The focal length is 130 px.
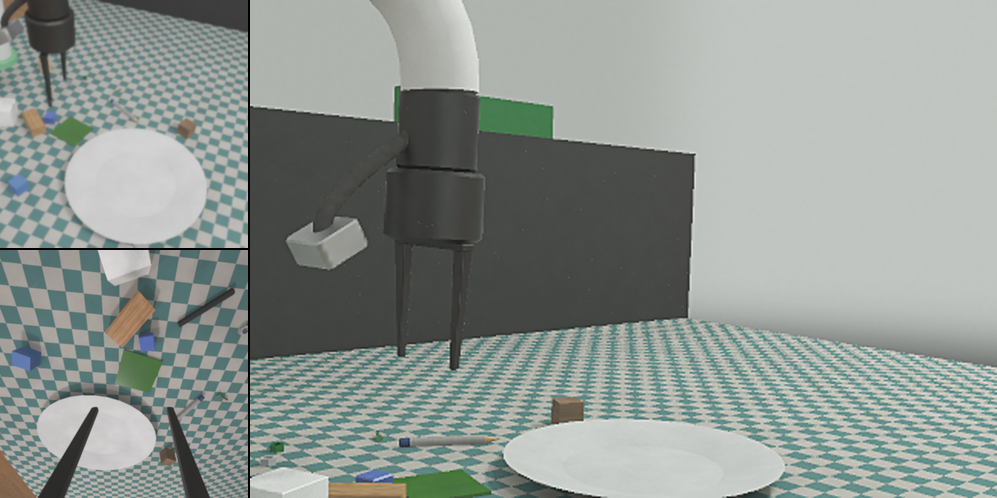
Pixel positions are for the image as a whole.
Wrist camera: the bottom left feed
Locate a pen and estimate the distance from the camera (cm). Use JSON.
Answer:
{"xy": [191, 407], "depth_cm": 23.9}

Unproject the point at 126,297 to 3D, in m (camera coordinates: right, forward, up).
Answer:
(0.007, 0.176, 0.102)

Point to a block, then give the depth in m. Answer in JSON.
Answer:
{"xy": [147, 342], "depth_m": 0.178}

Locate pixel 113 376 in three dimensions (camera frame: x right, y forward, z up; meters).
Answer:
(-0.015, 0.236, -0.005)

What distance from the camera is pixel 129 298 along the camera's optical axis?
0.18 metres

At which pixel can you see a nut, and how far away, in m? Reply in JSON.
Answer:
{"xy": [245, 331], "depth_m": 0.169}

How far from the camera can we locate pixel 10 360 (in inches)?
9.64

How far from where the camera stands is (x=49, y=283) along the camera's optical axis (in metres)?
0.18

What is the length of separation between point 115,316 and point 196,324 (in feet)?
0.39

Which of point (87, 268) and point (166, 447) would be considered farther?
point (166, 447)

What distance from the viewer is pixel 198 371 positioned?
211mm

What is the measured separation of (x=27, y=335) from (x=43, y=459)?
35.9cm

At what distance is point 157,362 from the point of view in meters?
0.21

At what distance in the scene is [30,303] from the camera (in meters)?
0.20

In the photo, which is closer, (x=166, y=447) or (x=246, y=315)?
(x=246, y=315)

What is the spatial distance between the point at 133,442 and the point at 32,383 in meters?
0.25

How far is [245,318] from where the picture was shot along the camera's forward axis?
0.17 meters

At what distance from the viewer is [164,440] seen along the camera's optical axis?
308mm

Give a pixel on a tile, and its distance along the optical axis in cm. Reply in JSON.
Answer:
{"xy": [137, 371], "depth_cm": 22.2}

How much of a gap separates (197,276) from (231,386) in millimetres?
194
